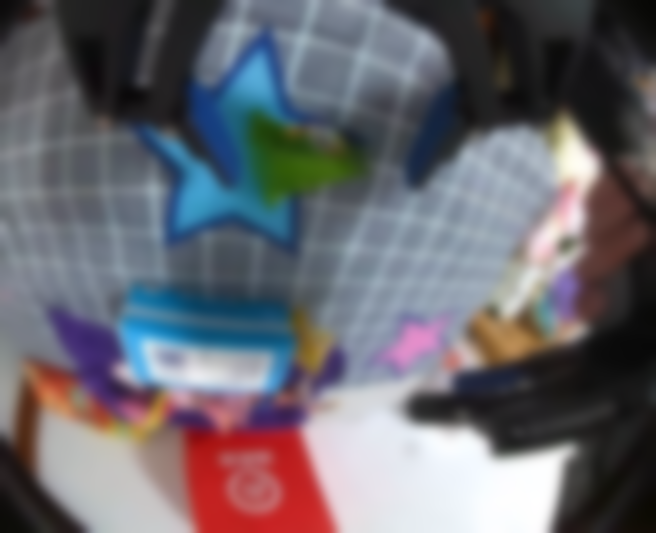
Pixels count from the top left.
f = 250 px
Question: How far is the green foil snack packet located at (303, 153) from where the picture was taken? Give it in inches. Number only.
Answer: 4.6

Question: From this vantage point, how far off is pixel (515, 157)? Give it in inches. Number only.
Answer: 8.6

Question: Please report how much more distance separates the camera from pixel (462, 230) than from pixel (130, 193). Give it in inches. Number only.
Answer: 4.5

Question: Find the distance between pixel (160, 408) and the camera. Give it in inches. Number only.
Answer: 9.5

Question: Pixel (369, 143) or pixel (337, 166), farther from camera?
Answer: pixel (369, 143)

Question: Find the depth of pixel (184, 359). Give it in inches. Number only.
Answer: 6.9

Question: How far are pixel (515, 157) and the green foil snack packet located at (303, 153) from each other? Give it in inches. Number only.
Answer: 10.5

